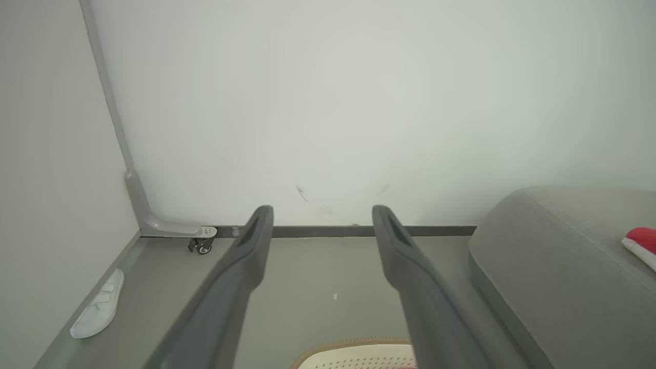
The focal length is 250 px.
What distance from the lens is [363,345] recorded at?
0.40 metres

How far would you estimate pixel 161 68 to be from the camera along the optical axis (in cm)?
54.3

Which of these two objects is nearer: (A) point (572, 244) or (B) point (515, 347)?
(A) point (572, 244)

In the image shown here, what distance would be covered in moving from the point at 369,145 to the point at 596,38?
637mm

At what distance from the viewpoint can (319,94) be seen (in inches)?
23.94

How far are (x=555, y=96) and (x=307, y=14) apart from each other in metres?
0.70

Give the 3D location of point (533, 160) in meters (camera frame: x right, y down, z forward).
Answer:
(0.650, -0.053, 0.774)

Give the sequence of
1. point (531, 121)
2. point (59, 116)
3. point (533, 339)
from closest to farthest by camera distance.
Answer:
1. point (59, 116)
2. point (533, 339)
3. point (531, 121)

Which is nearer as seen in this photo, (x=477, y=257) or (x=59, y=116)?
(x=59, y=116)

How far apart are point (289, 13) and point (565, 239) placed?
704 mm

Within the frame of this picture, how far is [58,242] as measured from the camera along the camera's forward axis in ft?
1.40

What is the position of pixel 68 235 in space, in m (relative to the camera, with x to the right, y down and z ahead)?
(-0.489, 0.110, 0.449)

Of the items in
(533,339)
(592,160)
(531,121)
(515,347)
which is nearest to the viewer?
(533,339)

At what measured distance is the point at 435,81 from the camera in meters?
0.62

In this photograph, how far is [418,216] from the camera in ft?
2.79

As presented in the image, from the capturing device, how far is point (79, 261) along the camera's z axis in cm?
47.5

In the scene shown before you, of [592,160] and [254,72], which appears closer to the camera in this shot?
[254,72]

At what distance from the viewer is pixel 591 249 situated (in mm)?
413

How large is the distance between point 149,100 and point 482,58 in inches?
31.45

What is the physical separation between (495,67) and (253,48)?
586mm

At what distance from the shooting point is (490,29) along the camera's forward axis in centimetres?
56.7

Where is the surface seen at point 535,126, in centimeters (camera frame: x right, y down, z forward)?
(60.6, -14.8, 71.1)

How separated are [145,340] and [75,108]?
1.612ft
